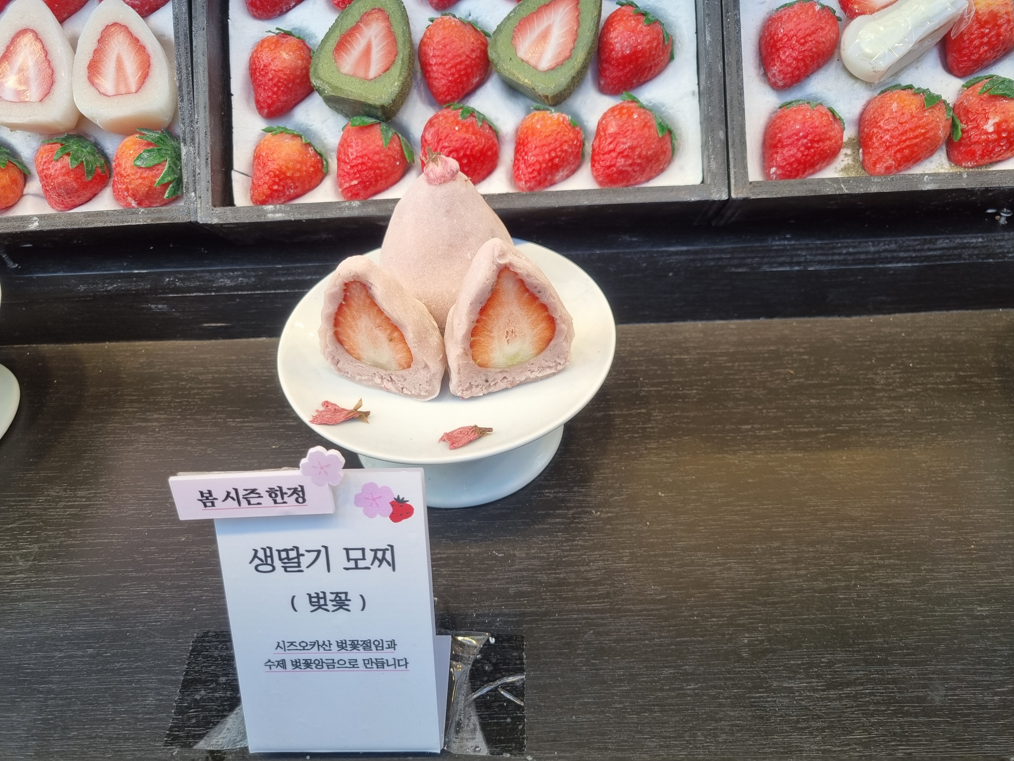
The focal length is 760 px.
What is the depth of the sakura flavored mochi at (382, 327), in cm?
32.7
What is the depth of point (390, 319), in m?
0.310
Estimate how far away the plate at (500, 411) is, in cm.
35.5
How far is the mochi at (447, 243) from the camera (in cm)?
34.5
